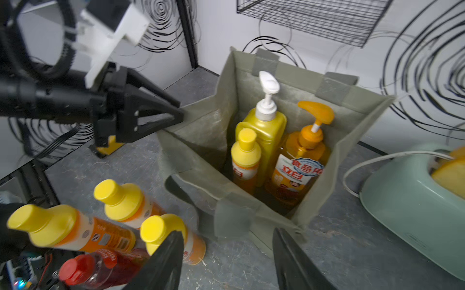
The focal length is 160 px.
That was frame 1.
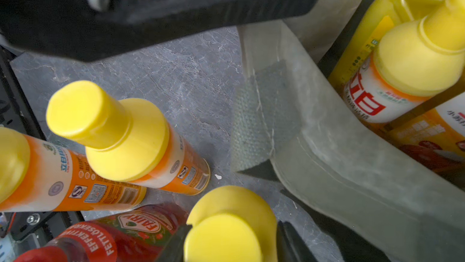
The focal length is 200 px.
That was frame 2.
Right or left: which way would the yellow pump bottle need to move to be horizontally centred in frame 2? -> Left
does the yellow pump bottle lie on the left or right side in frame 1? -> Right
